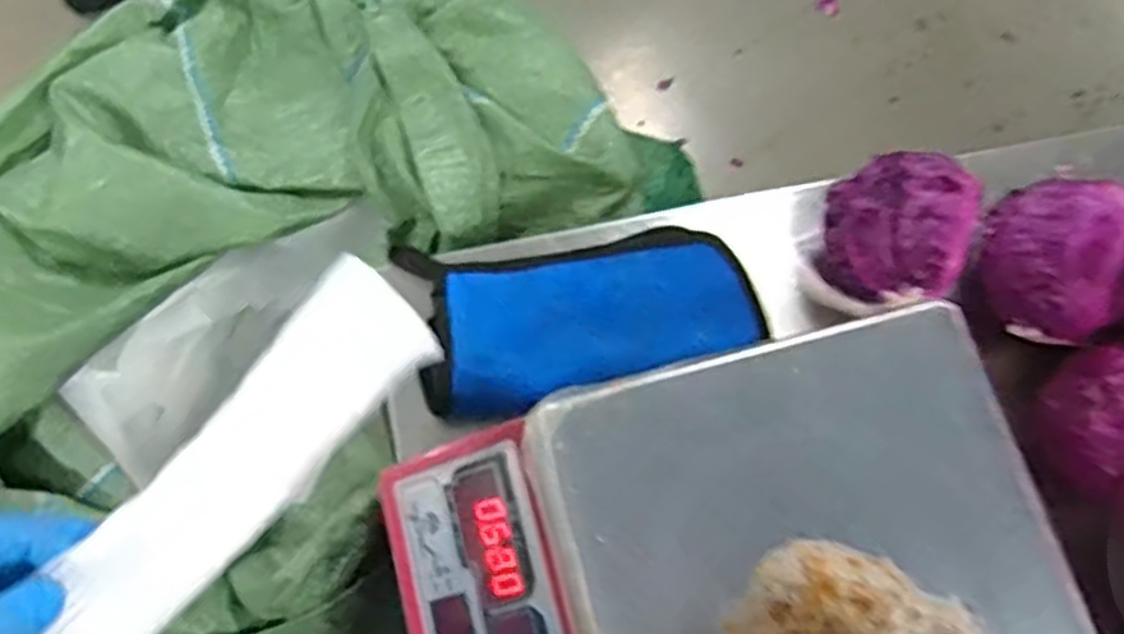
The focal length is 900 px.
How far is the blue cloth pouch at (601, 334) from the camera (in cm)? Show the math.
Edges: (432, 330), (761, 306)
Actual size ≈ 19.9 cm
Size in the image = √((761 - 432)² + (330 - 306)²) = 330 px
Depth = focal length · actual size / size in the image = 900 · 19.9 / 330 = 54.3 cm
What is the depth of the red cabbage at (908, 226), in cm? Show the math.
Edges: (823, 221), (979, 221)
Actual size ≈ 9.2 cm
Size in the image = 979 - 823 = 156 px
Depth = focal length · actual size / size in the image = 900 · 9.2 / 156 = 53.1 cm
